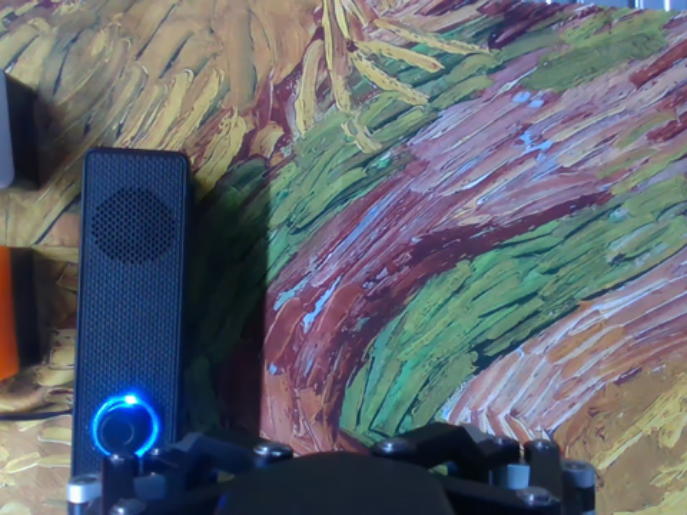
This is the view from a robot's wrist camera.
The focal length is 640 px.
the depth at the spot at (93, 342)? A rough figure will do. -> 14 inches
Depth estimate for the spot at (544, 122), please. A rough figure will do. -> 17 inches
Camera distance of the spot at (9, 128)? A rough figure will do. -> 15 inches
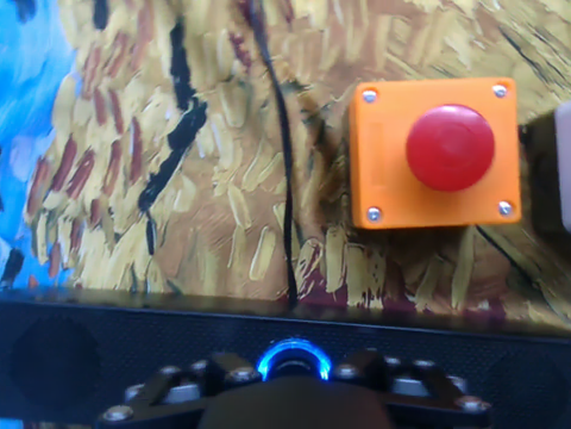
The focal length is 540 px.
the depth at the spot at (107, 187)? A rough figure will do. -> 12 inches
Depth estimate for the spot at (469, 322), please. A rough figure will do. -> 11 inches
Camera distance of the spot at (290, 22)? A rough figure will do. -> 12 inches
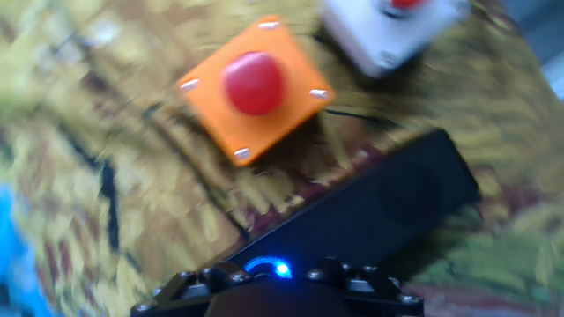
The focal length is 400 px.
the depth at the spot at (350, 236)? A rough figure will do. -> 10 inches
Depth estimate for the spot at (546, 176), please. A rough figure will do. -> 13 inches
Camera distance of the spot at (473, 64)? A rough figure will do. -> 13 inches
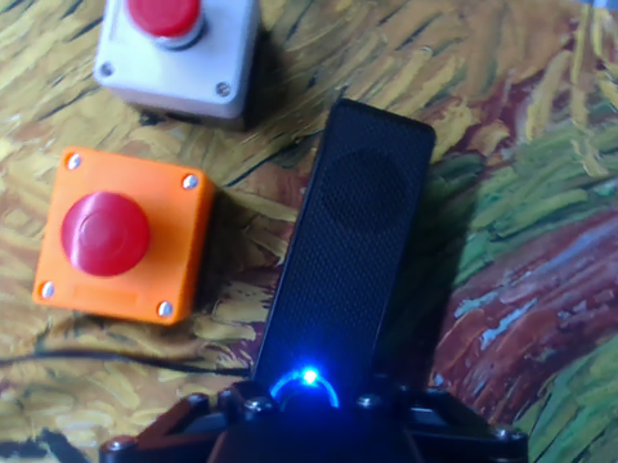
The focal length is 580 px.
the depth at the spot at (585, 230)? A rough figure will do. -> 14 inches
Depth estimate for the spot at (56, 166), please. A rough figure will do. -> 14 inches
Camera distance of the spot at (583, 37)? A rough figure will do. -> 14 inches
